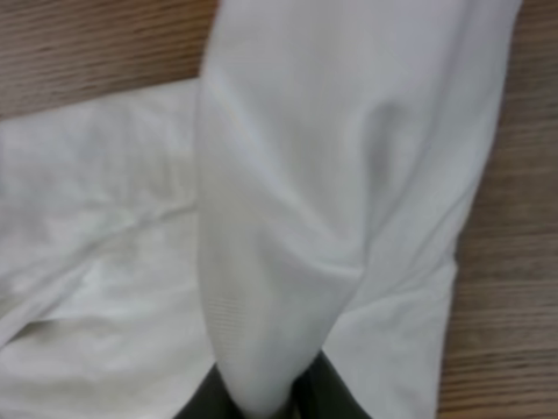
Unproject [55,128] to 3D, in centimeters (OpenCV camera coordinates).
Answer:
(-8.7, -3.2, 14.6)

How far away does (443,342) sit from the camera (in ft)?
0.540

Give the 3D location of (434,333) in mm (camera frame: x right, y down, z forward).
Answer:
(66, 52, 159)

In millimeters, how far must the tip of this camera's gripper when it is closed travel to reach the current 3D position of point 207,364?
85

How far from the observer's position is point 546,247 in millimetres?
153

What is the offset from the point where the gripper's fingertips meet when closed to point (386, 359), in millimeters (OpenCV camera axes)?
(46, 29, 64)

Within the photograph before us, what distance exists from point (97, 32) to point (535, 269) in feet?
0.662

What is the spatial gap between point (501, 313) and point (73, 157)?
0.617 feet

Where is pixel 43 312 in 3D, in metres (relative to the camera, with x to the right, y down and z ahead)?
(-0.100, 0.044, 0.159)

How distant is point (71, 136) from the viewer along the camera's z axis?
14.7 centimetres

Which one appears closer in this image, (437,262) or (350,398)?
(350,398)

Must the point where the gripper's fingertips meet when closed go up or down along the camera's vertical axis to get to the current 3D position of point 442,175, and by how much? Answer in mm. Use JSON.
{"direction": "up", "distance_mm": 47}

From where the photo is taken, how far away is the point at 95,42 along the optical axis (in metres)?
0.148

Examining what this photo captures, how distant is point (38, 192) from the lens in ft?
0.486

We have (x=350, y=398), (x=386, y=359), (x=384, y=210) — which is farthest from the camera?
(x=386, y=359)

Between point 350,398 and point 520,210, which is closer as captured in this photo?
point 350,398

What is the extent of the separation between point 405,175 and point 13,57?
0.162 meters

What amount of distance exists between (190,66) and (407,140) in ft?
0.286

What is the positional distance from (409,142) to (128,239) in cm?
11.6

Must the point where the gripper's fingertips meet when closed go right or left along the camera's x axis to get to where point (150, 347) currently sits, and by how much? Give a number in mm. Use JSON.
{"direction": "left", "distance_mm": 56}

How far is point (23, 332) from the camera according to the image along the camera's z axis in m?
0.164

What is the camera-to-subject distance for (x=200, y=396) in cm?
6.1

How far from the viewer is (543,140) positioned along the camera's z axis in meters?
0.144

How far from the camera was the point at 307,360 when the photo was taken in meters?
0.074

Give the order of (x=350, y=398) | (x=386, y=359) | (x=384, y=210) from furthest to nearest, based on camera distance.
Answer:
(x=386, y=359) → (x=384, y=210) → (x=350, y=398)
